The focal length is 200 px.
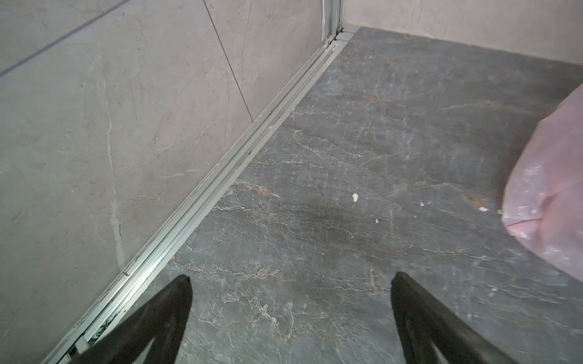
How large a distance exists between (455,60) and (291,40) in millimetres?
281

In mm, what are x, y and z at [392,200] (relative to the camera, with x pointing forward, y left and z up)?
(235, -117, -29)

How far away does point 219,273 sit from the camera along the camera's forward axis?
22.7cm

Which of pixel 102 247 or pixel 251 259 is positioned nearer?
pixel 251 259

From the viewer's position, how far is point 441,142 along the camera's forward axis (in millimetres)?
262

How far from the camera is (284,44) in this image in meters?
0.38

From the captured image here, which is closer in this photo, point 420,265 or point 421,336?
point 421,336

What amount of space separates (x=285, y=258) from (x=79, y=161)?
0.23m

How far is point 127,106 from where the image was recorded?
0.721 feet

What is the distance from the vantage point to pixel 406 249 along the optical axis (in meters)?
0.21

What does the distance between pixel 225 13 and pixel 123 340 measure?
32.2 centimetres

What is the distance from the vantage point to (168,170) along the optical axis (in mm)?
290

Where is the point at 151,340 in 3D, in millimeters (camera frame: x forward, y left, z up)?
(73, 50, -56)

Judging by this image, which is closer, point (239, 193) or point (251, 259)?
point (251, 259)

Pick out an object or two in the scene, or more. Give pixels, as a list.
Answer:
- bag (555,195)

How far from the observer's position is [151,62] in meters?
0.22

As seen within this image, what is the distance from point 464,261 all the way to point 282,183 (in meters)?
0.20

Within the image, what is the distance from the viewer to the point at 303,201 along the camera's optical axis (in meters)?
0.25
